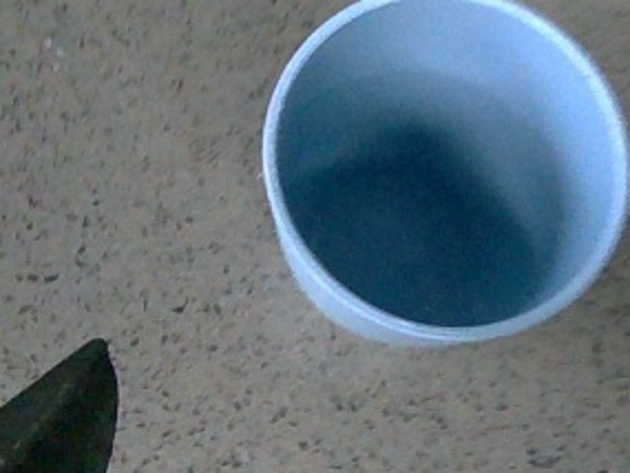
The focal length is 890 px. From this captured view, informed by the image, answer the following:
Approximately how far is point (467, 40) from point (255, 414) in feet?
0.41

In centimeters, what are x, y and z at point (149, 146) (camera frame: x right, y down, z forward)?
(-5.1, -2.8, 28.0)

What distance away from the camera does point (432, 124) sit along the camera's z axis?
245 mm

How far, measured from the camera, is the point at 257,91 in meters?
0.29

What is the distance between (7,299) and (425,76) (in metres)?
0.14

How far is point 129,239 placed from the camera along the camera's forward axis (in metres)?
0.27

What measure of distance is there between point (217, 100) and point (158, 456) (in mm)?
110

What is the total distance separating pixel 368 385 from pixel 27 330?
10.0 cm

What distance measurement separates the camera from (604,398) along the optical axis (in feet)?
0.86

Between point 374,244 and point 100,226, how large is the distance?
0.272ft

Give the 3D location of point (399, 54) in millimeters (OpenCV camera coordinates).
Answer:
(20, -43, 206)

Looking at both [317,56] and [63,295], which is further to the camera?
[63,295]

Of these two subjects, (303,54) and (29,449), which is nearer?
(29,449)

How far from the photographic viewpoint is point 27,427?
0.09 m

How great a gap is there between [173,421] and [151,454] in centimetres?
1.1

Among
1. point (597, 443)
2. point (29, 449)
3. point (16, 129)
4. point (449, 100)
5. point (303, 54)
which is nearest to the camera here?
point (29, 449)

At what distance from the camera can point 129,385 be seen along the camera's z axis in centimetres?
26.4

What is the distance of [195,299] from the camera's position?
0.882 feet

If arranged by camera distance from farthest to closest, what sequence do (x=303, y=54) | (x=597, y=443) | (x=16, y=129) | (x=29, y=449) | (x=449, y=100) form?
(x=16, y=129) > (x=597, y=443) > (x=449, y=100) > (x=303, y=54) > (x=29, y=449)

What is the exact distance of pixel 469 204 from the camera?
0.27 meters

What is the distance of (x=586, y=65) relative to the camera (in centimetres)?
18.4

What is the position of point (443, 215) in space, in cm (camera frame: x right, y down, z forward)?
(4.1, -0.7, 27.5)

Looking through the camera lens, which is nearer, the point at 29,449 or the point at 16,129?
the point at 29,449
